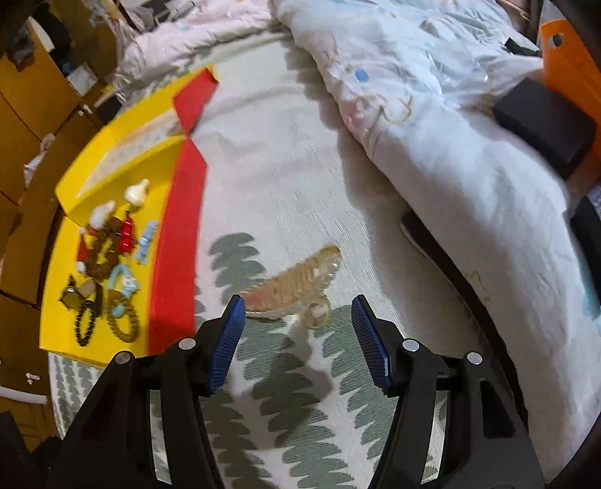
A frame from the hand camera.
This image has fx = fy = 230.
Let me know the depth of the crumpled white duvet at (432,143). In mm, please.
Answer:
143
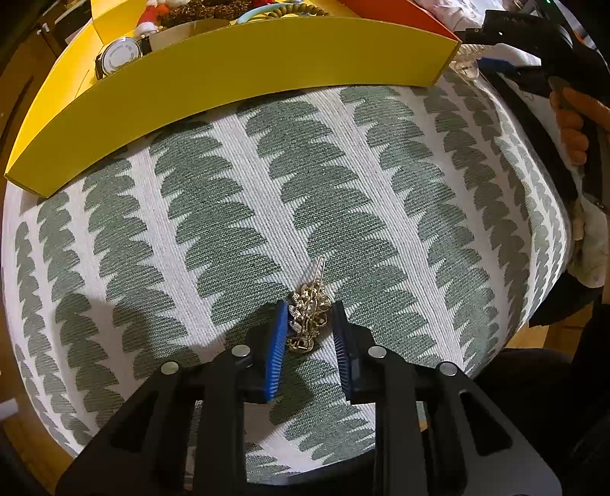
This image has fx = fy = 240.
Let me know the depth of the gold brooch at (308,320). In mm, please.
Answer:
105
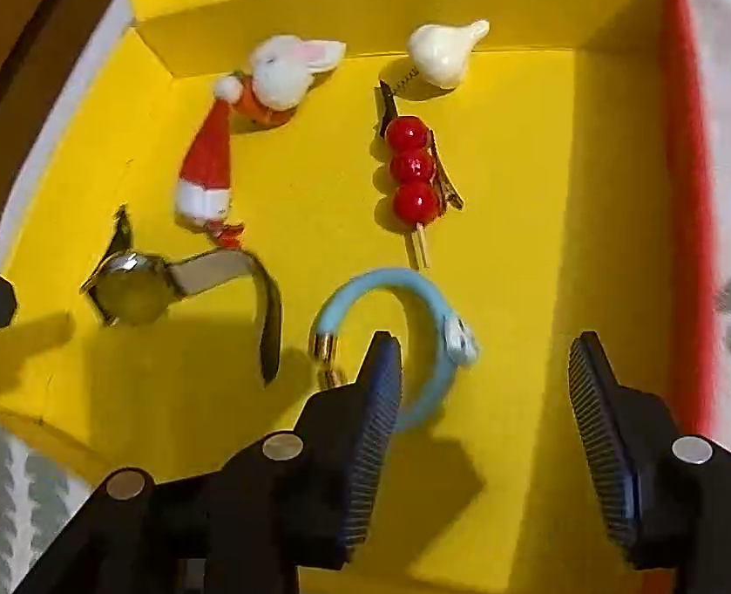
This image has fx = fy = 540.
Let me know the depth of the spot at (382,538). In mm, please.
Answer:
184
